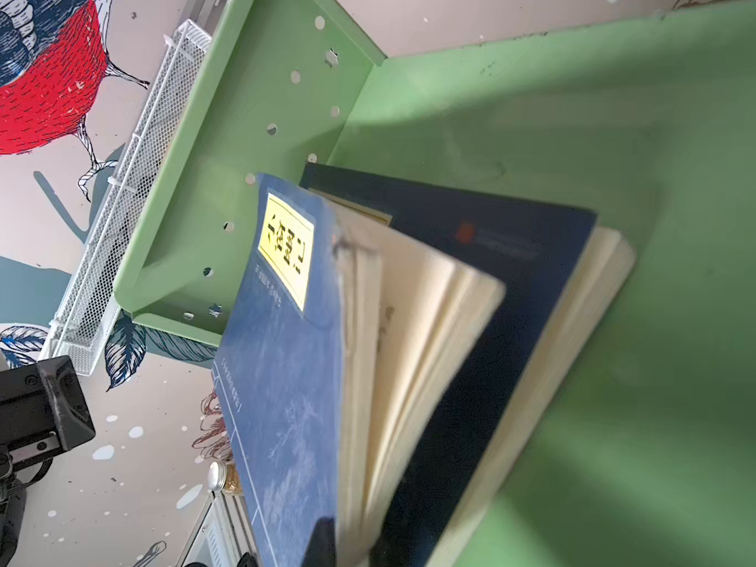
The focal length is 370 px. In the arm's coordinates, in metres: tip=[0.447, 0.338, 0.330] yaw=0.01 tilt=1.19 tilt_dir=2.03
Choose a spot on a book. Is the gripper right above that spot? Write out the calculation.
Book: at (562, 262)
Going straight down, the gripper lands at: (437, 538)
Error right in the picture ≈ 0.063 m
Error up in the picture ≈ 0.046 m
Picture right, in the arm's axes = (cos(yaw), sin(yaw)) = (cos(0.01), sin(0.01)) = (1.000, 0.010)
Picture up, in the arm's axes = (-sin(yaw), cos(yaw)) = (-0.010, 1.000)
Move = error right * picture right + error up * picture up = 0.063 * (1.000, 0.010) + 0.046 * (-0.010, 1.000) = (0.063, 0.047) m
Goal = tip + move = (0.447, 0.338) + (0.063, 0.047) = (0.510, 0.385) m
Length of the move = sqrt(0.063^2 + 0.047^2) = 0.079 m
Lined up (within 0.02 m)? 0.079 >= 0.02, so no
